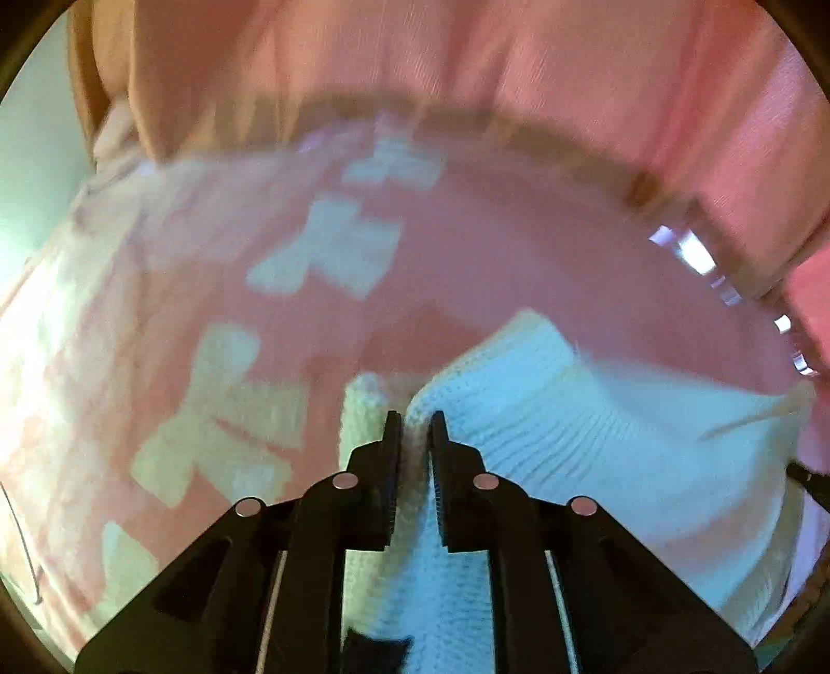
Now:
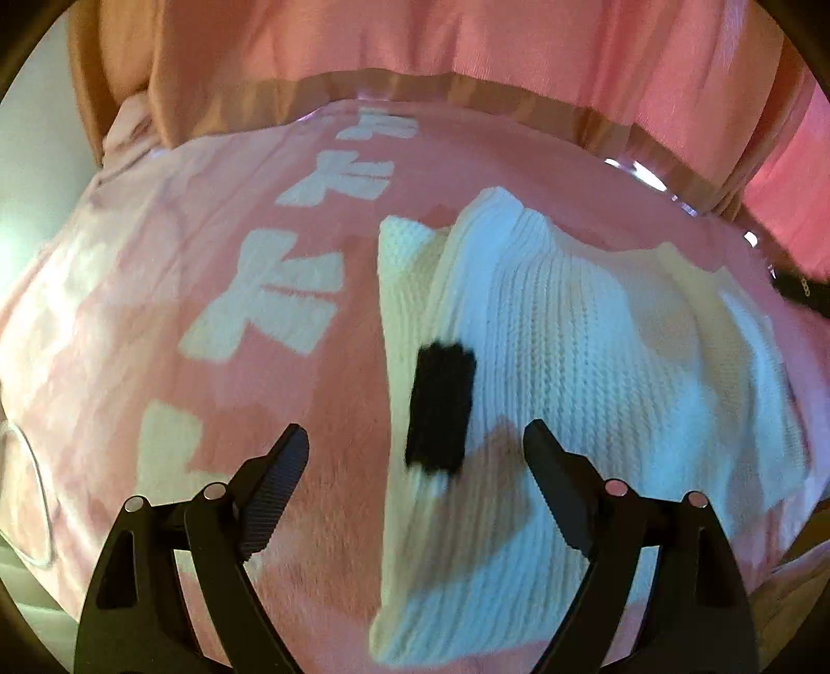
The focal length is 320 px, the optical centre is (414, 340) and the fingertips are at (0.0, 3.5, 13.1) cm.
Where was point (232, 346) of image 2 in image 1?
[179, 491]
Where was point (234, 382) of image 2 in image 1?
[183, 533]
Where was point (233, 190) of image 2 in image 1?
[204, 246]
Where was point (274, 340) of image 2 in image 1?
[221, 497]
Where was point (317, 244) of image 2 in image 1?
[282, 364]
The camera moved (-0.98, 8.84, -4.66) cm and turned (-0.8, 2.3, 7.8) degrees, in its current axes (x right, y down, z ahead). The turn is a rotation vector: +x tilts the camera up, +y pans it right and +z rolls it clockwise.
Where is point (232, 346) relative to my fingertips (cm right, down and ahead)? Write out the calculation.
In image 1: (179, 491)
Lens distortion: too large to triangulate
Depth ≈ 16.2 cm
Right of the camera ≈ -10.4 cm
Down from the camera ≈ 0.4 cm
Offset = (right, down, depth) − fingertips = (-10.4, 0.4, 16.2) − (0.0, 3.5, 13.1) = (-10.4, -3.1, 3.1) cm
Between the fingers? no
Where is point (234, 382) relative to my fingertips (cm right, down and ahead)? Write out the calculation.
In image 1: (183, 533)
Lens distortion: too large to triangulate
Depth ≈ 15.1 cm
Right of the camera ≈ -9.6 cm
Down from the camera ≈ 2.3 cm
Offset = (right, down, depth) − fingertips = (-9.6, 2.3, 15.1) − (0.0, 3.5, 13.1) = (-9.6, -1.2, 2.0) cm
Between the fingers? no
